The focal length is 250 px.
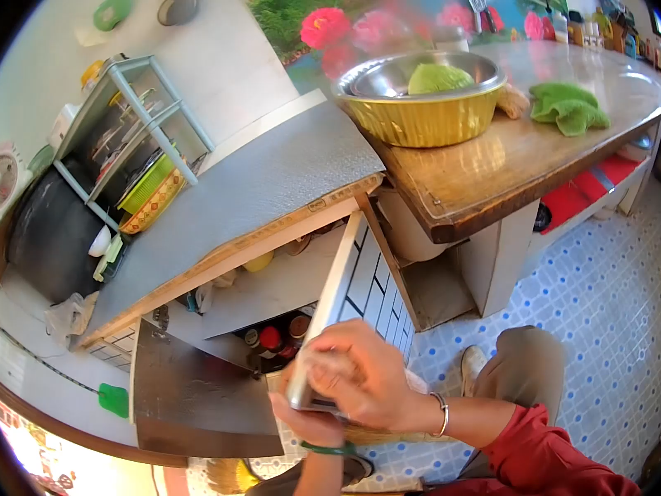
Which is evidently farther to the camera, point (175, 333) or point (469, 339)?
point (469, 339)

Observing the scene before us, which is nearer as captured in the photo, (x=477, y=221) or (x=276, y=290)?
(x=477, y=221)

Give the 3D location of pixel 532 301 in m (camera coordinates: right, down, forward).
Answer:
(0.753, 0.205, 0.713)

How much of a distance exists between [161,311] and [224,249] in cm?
46.5

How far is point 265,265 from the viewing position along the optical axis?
79.2cm

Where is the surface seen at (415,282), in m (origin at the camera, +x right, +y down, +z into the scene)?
(0.348, 0.141, 0.996)

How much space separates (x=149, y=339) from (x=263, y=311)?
1.140ft

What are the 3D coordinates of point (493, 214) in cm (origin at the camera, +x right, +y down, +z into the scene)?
(17.3, -3.6, 22.8)

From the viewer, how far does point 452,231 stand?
0.236 metres

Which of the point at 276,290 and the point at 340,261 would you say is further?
the point at 276,290

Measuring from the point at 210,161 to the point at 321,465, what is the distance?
80.2cm

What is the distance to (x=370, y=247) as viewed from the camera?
417mm

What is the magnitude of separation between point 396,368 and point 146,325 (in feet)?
2.107

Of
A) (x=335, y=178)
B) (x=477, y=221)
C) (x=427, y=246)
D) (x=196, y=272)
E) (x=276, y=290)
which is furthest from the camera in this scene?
(x=276, y=290)

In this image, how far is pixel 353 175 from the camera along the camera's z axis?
0.309 m

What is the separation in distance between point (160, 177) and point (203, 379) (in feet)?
1.930

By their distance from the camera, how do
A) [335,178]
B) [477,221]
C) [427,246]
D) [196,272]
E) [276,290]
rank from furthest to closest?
[276,290] > [427,246] > [196,272] > [335,178] > [477,221]

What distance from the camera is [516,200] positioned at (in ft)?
0.723

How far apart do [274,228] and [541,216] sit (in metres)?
0.628

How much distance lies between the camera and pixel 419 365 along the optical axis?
0.768 meters

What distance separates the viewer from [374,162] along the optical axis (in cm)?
31.2

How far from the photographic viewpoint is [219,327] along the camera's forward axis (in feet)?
2.367

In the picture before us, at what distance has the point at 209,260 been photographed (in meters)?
0.350
